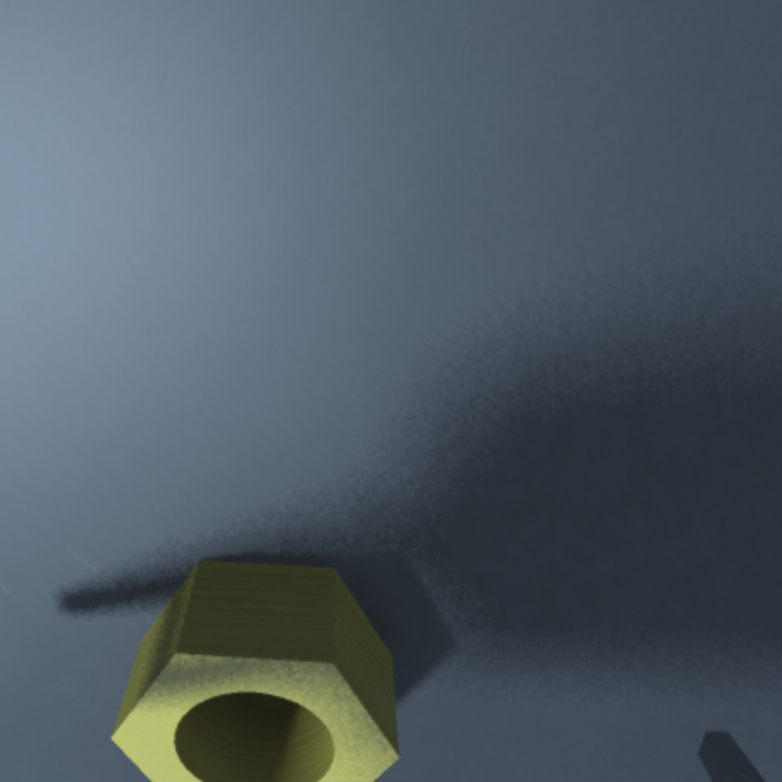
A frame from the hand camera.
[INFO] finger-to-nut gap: 2.7 cm
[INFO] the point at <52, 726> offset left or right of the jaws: Left by 5.1 cm
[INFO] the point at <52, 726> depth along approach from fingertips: 2.7 cm
